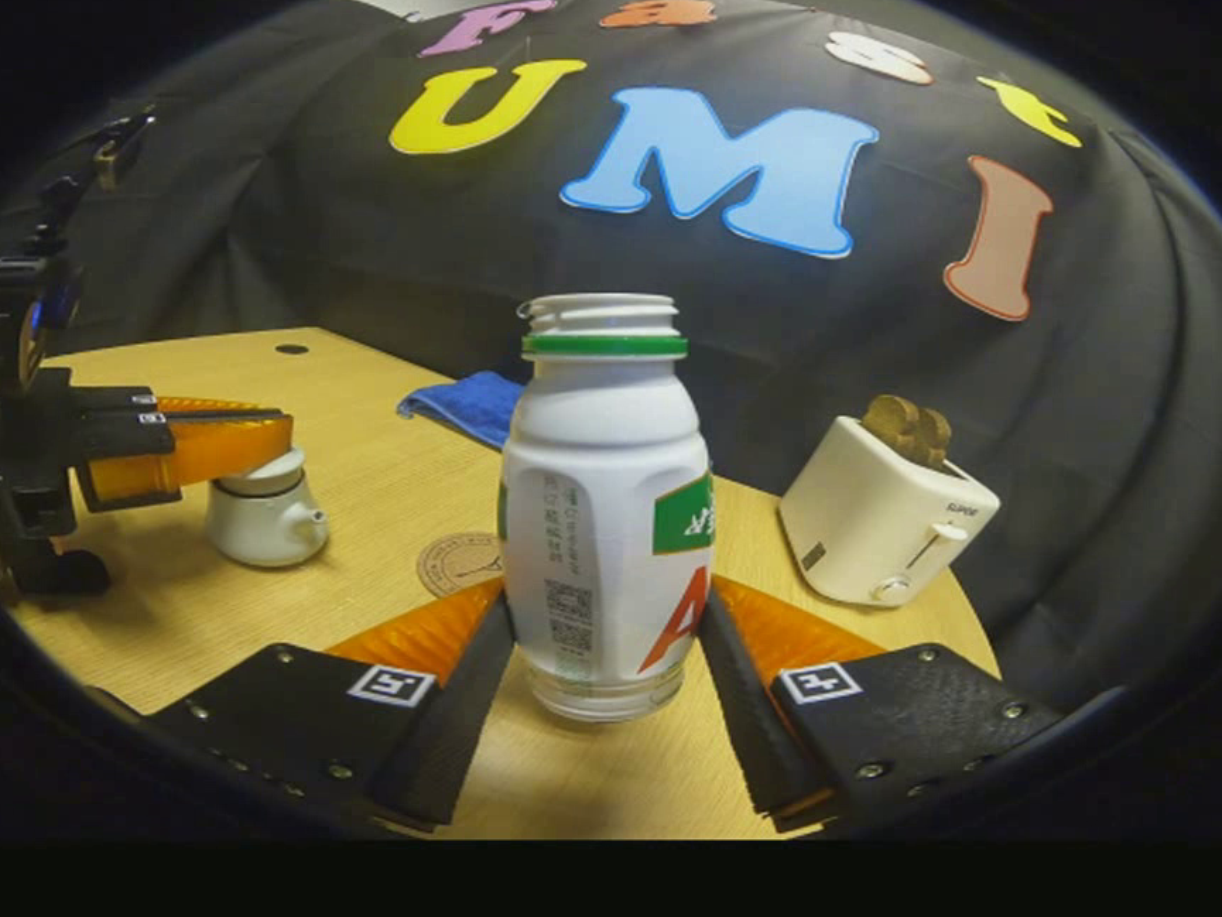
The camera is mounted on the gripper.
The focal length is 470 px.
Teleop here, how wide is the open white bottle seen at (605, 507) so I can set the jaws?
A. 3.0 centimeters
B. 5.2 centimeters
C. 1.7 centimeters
B. 5.2 centimeters
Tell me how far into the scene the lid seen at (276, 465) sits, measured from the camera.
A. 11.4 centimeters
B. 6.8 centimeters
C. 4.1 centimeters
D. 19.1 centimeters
D. 19.1 centimeters
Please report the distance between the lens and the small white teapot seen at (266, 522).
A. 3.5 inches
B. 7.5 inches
B. 7.5 inches
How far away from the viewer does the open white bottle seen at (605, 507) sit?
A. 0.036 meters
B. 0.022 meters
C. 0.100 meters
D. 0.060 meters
C. 0.100 meters
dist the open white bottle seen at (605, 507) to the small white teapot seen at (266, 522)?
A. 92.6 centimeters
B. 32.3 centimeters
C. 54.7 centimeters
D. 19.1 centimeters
D. 19.1 centimeters
